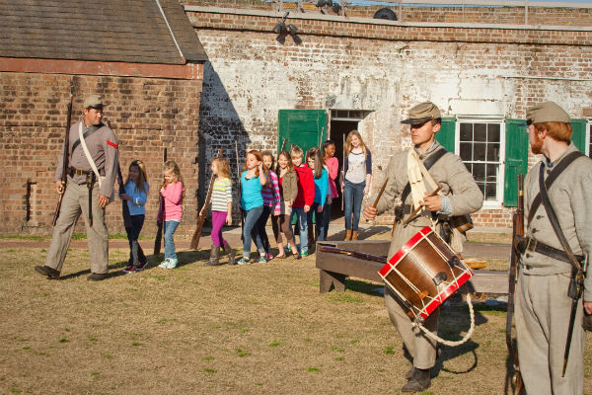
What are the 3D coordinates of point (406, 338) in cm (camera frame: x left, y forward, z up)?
(-78, 536, -100)

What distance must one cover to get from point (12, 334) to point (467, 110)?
12979 mm

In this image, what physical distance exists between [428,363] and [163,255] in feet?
22.8

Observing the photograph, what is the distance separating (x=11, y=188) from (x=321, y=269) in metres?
7.70

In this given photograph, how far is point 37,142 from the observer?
45.8 feet

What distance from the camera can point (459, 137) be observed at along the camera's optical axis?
17.5 meters

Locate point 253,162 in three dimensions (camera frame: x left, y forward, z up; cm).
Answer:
(61, 1077, 50)

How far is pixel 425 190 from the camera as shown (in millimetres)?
5312

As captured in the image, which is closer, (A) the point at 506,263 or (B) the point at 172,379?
(B) the point at 172,379

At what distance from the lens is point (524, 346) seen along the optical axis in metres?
4.46

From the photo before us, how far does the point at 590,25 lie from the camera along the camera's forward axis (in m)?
22.5

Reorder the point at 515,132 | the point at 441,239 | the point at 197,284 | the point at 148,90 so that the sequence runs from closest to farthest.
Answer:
the point at 441,239, the point at 197,284, the point at 148,90, the point at 515,132

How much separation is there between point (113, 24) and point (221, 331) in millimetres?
9655

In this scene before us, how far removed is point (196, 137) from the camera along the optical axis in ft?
47.1

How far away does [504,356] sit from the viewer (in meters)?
6.29

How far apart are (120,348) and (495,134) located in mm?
13147

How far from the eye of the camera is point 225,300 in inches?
323

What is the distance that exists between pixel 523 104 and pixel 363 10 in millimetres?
6888

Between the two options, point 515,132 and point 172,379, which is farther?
point 515,132

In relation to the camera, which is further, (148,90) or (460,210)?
(148,90)

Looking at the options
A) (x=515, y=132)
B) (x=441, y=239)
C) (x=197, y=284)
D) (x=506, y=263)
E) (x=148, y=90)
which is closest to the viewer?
(x=441, y=239)

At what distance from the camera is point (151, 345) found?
6.27 metres

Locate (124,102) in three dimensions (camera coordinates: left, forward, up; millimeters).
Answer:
(3215, 14172, 1788)
